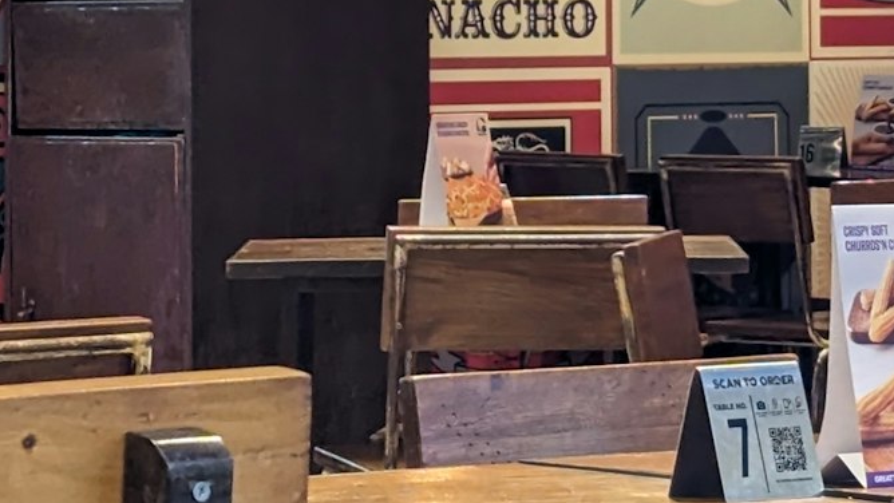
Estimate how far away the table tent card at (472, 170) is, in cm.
684.8
